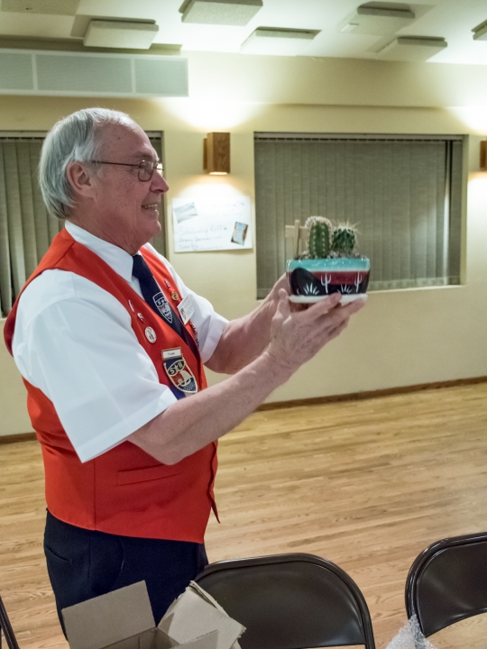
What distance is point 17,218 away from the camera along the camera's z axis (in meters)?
4.46

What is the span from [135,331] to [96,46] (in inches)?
144

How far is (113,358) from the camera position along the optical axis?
108 cm

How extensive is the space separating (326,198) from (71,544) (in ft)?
14.3

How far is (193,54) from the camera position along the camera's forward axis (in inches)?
182

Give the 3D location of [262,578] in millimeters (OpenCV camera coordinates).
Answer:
(36, 475, 1200)

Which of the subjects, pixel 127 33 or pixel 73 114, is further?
pixel 127 33

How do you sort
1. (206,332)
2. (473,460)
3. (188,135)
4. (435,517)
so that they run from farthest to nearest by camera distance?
(188,135)
(473,460)
(435,517)
(206,332)

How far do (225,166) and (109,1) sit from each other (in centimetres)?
144

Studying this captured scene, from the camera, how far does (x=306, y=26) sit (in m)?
4.20

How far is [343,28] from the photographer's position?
4.15 m

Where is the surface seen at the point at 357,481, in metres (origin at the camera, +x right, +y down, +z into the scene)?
(0.64, 0.88, 3.61)

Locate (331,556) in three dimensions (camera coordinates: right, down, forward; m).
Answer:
(0.38, 1.00, 2.75)

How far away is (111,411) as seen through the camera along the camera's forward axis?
1068 mm

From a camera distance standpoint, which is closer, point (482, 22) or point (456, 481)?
point (456, 481)

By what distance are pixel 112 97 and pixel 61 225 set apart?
973 mm

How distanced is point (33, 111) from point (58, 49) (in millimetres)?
447

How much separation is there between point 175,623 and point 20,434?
13.4ft

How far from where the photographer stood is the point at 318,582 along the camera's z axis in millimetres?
1199

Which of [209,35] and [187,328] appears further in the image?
[209,35]

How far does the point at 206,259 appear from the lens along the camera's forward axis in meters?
4.88

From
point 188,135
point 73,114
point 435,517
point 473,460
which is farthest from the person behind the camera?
point 188,135

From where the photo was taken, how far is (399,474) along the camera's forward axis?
3695 millimetres
